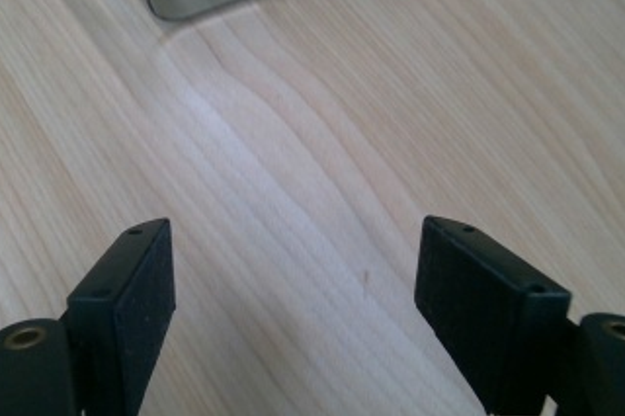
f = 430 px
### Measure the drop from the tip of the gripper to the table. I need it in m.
0.035 meters

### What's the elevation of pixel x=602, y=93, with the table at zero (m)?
0.000 meters

